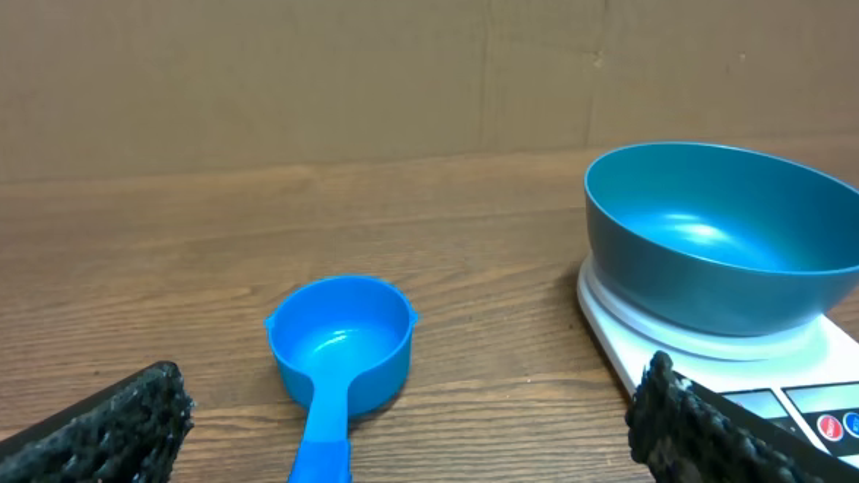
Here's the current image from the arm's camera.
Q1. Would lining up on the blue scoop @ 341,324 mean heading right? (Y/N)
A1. N

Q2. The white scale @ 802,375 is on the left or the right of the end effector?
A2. right

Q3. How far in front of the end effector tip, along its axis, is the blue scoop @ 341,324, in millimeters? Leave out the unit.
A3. 194

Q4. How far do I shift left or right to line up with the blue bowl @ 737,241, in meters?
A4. right: 0.240

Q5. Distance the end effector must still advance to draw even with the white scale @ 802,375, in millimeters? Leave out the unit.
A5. 139

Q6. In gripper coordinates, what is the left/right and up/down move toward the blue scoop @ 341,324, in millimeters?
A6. left: 54 / down: 138

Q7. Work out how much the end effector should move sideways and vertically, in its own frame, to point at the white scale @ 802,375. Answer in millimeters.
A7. right: 227 / down: 132

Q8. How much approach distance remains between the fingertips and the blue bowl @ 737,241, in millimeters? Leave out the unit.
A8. 242

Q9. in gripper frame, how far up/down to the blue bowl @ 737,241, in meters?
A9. down: 0.098

